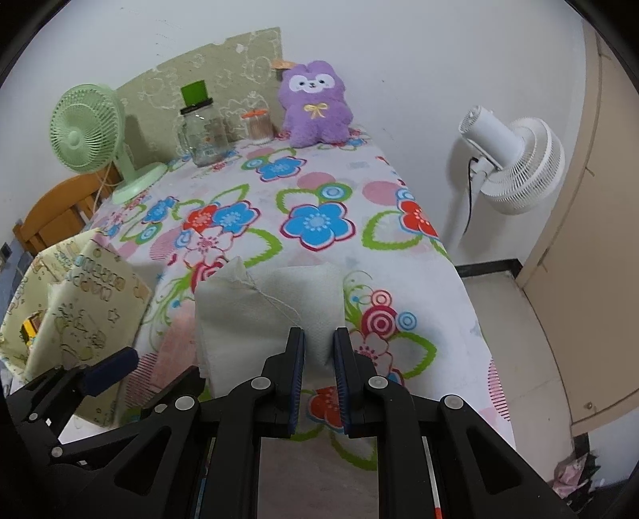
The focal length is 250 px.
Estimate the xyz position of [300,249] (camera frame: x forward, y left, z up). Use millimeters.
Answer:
(242, 17, 24)

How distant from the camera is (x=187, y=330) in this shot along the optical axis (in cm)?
19.2

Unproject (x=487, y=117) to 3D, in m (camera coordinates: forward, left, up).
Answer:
(0.356, -0.368, 0.338)

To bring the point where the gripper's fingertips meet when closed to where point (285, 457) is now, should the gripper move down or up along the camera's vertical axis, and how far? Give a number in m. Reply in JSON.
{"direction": "down", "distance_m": 0.079}

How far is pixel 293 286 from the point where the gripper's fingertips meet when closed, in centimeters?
3.3

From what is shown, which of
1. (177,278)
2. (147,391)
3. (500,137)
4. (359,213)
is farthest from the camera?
(500,137)

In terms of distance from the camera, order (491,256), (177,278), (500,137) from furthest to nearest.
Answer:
1. (491,256)
2. (500,137)
3. (177,278)

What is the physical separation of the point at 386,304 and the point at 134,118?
748mm

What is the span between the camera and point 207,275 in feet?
0.762

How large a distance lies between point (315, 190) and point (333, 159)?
10.9 centimetres

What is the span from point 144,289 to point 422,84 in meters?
0.703

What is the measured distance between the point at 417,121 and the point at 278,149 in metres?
0.388

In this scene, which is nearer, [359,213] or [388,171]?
[359,213]

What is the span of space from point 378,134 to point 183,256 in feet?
1.812

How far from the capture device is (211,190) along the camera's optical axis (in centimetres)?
36.2

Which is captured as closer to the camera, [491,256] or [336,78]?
[336,78]

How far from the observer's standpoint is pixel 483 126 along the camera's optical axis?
369 millimetres

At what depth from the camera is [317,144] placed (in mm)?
438

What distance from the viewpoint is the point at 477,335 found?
0.160 meters

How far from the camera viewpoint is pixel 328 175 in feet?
1.118

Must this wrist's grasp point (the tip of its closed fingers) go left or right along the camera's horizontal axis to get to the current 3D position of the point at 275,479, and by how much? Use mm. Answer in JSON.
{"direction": "left", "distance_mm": 27}

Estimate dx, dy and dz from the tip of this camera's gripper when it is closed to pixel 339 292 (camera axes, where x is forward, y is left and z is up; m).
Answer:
(0.006, -0.011, 0.026)

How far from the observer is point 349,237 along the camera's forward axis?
247 millimetres

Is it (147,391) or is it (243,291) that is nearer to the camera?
(243,291)

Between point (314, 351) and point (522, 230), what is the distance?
3.984 feet

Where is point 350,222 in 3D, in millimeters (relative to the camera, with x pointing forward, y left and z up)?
(262, -35, 55)

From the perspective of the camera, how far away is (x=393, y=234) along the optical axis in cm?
24.3
